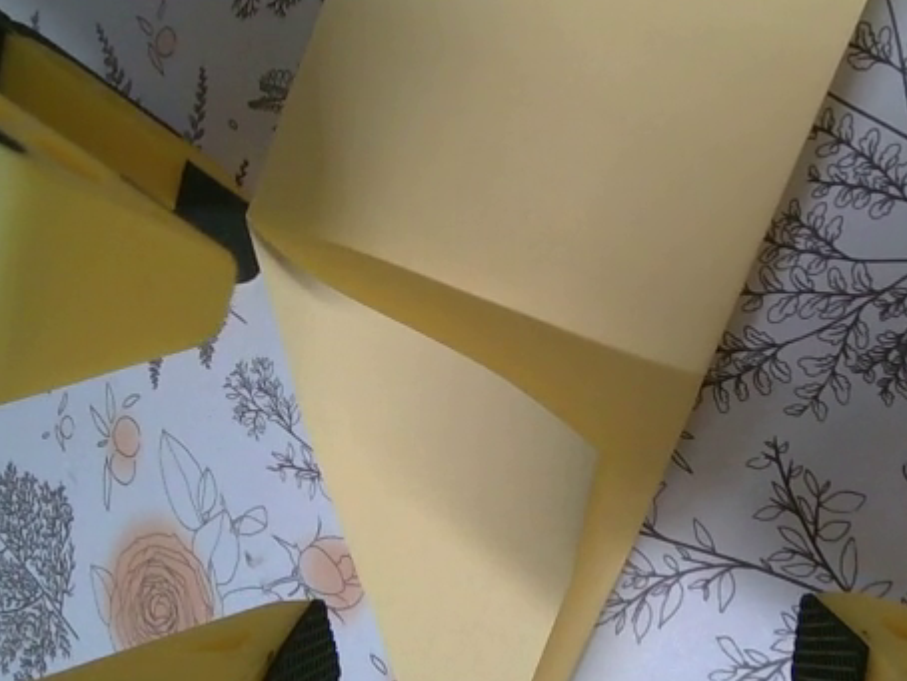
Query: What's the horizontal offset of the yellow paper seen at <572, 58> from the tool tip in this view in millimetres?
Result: 2 right
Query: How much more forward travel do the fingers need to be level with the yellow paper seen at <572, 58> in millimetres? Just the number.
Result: 80
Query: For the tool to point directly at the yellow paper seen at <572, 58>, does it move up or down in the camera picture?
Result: up
